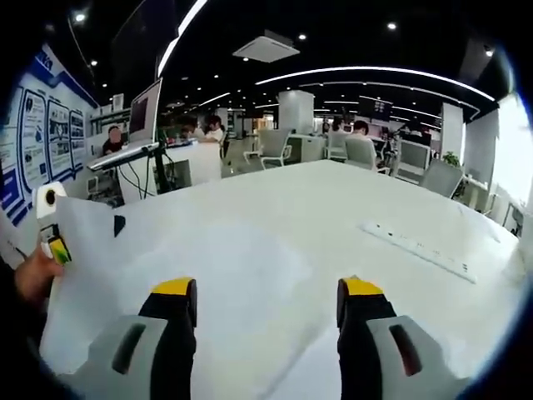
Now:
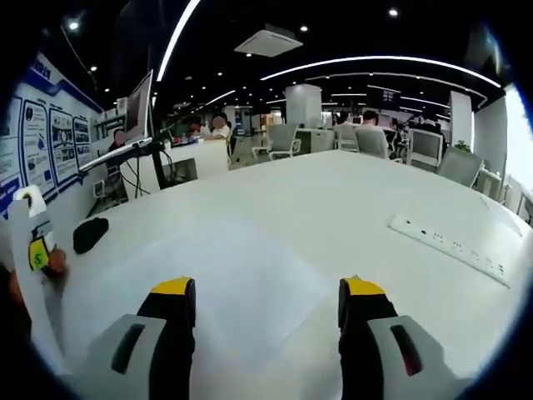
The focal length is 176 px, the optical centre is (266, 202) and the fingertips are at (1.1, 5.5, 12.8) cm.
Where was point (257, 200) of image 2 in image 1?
[258, 204]
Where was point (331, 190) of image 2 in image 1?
[319, 198]
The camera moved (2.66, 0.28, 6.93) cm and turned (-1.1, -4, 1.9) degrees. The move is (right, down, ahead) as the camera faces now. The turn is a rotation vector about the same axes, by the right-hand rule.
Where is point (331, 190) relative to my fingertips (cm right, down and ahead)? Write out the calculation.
Same point in image 1: (319, 198)
Lens distortion: small
Without the rotation = (319, 198) rotated by (1.1, 4, -1.9) degrees = (333, 192)
Parallax in x = 333 − 331 = 2 px, too small to triangulate
Depth by eye ≈ 34.7 cm
Right of the camera ≈ 13.3 cm
Down from the camera ≈ -2.4 cm
Offset = (right, down, depth) − fingertips = (13.3, -2.4, 34.7) − (1.1, 5.5, 12.8) = (12.2, -7.9, 21.9) cm
Would closing now pinch that exact spot? no
